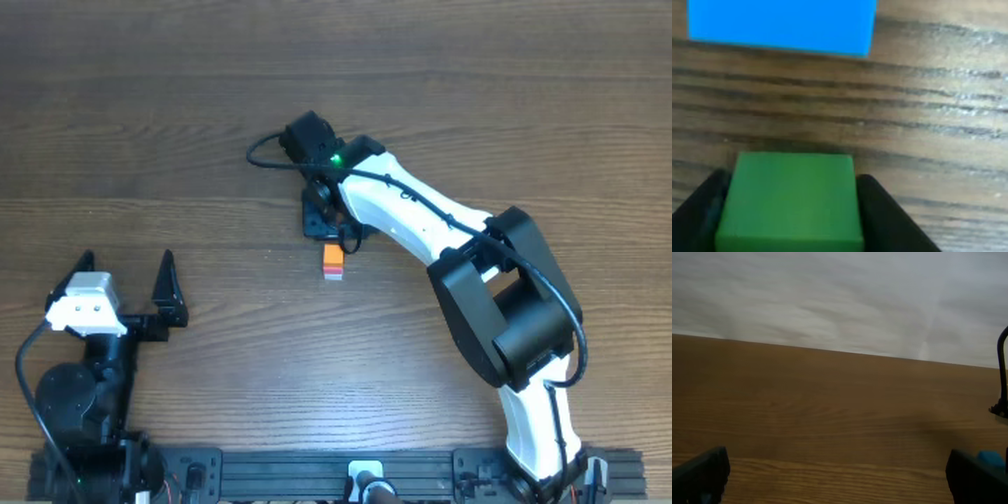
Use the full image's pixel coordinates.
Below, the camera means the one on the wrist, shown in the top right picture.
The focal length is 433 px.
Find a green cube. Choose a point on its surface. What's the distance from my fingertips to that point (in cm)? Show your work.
Where the fingertips would meet: at (791, 195), depth ≈ 9.9 cm
Green cube: at (791, 204), depth ≈ 8.0 cm
Ahead = object depth − fingertip depth = 8.0 − 9.9 = -1.9 cm
Right of the fingertips ≈ 0.0 cm
Down from the fingertips ≈ -0.4 cm
Total distance = √(ahead² + right² + down²) = √((-1.9)² + 0.0² + (-0.4)²) = 1.9 cm
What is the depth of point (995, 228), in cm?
10.2
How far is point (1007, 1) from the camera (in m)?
0.08
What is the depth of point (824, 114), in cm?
9.4
